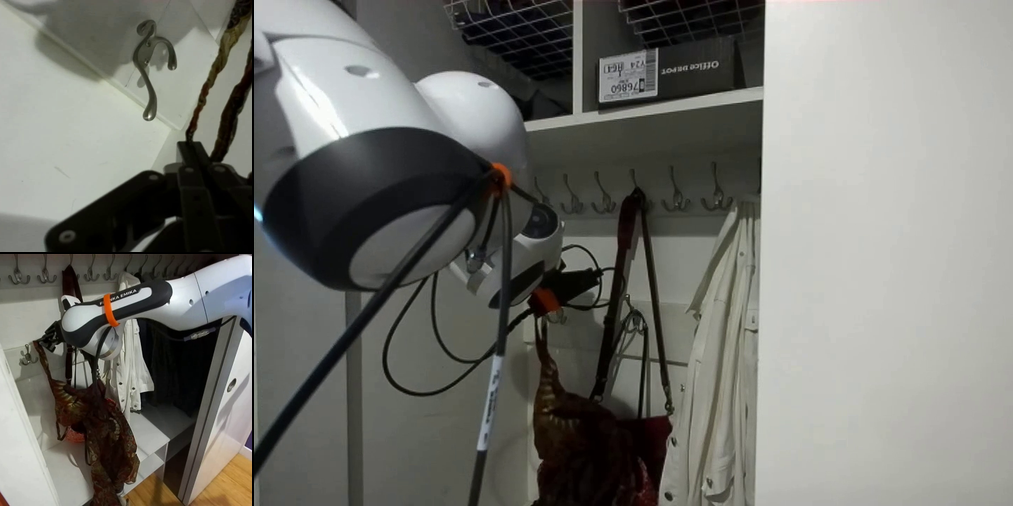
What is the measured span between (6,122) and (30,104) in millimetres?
26

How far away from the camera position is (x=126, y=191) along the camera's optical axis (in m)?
0.108

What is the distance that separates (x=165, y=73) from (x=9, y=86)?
17.2 centimetres

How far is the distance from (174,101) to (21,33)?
7.59 inches

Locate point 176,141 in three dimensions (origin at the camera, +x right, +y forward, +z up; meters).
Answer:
(0.071, 0.354, -0.021)

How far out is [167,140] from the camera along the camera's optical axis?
367 millimetres

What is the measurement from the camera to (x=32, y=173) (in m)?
0.260

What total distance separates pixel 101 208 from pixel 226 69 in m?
0.305

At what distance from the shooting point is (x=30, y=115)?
24.4cm

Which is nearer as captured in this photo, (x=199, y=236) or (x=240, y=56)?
(x=199, y=236)

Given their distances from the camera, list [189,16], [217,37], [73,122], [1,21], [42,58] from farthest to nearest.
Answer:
[217,37] > [189,16] > [73,122] > [42,58] > [1,21]

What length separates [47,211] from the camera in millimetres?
281

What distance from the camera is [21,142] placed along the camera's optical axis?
0.246 metres

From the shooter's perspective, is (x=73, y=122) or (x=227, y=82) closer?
(x=73, y=122)

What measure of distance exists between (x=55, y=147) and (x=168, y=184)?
17.3 centimetres

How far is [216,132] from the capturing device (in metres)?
0.321

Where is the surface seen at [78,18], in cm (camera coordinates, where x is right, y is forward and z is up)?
(-4.1, 23.0, 9.5)

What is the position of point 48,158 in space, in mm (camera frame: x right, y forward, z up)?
(-78, 267, -33)

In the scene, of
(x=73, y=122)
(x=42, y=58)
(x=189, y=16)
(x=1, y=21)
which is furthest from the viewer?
(x=189, y=16)

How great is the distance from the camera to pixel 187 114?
0.358 metres

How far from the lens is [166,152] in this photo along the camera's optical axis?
0.358 meters

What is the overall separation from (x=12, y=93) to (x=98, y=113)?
91mm

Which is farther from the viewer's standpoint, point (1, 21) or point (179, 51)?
point (179, 51)
